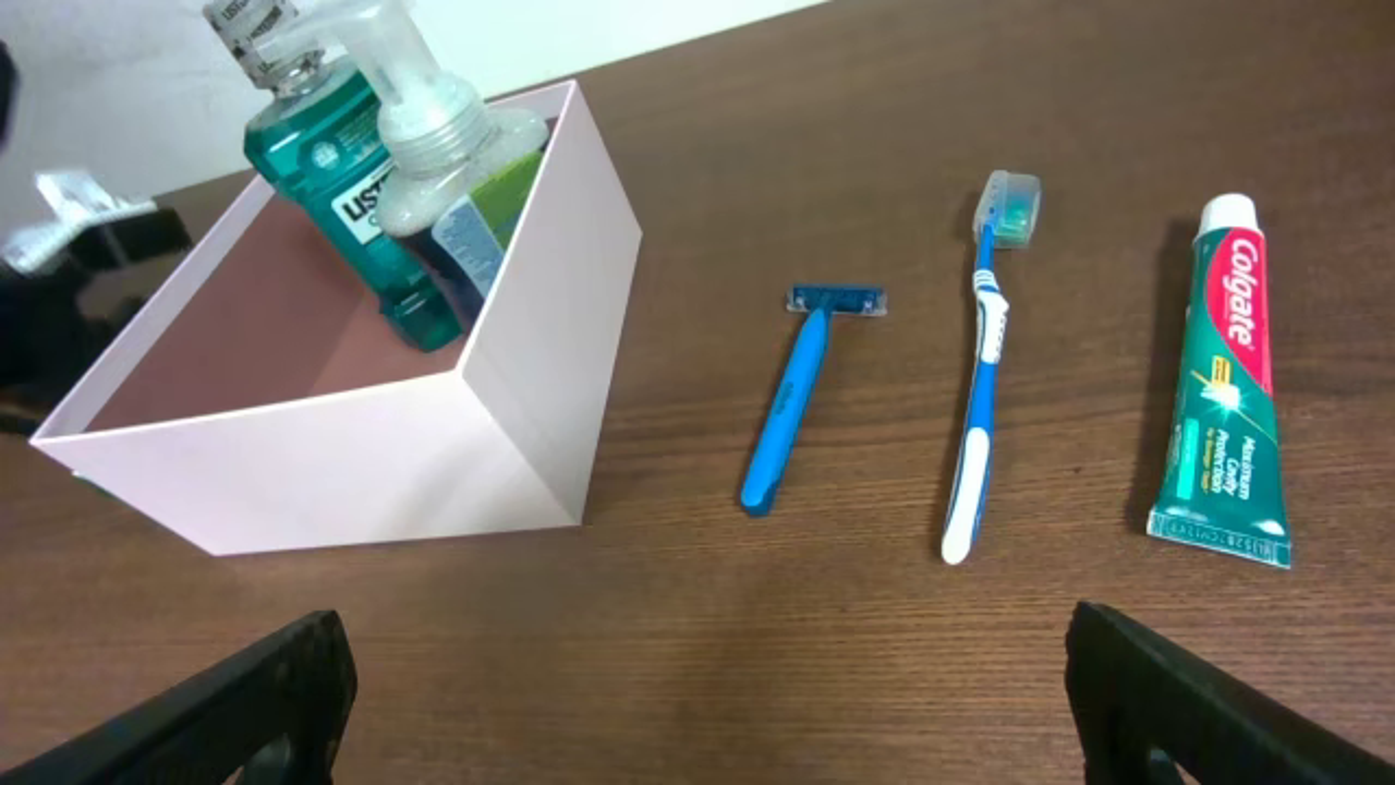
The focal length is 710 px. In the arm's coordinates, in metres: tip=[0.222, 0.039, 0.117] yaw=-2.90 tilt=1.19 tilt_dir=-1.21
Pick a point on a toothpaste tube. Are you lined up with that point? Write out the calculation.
Toothpaste tube: at (1217, 511)
Spot straight below the gripper: below the image
Offset right in the image ≈ 0.122 m
Offset up in the image ≈ 0.074 m
Image right, in the arm's axes = (cos(yaw), sin(yaw)) = (cos(-2.90), sin(-2.90)) = (-0.971, -0.239)
Image up, in the arm's axes = (-sin(yaw), cos(yaw)) = (0.239, -0.971)
Move = offset right × image right + offset up × image up = 0.122 × (-0.971, -0.239) + 0.074 × (0.239, -0.971) = (-0.101, -0.101) m
Goal = tip + move = (0.222, 0.039) + (-0.101, -0.101) = (0.121, -0.062) m
Distance to move = √((-0.101)² + (-0.101)²) = 0.143 m
Lined up (within 0.02 m)? 0.143 ≥ 0.02, so no
